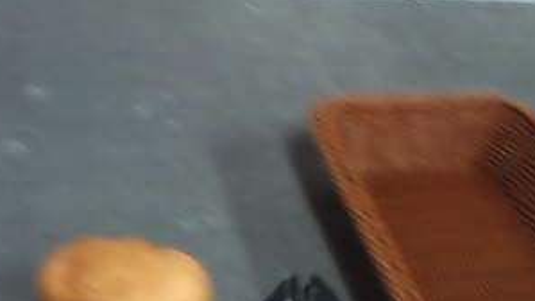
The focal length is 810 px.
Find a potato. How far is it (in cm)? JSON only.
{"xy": [122, 294], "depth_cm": 42.0}
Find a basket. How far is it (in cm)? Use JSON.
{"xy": [521, 264], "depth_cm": 58.1}
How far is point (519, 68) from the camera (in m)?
0.837
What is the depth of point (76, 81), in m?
0.653
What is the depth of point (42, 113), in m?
0.612
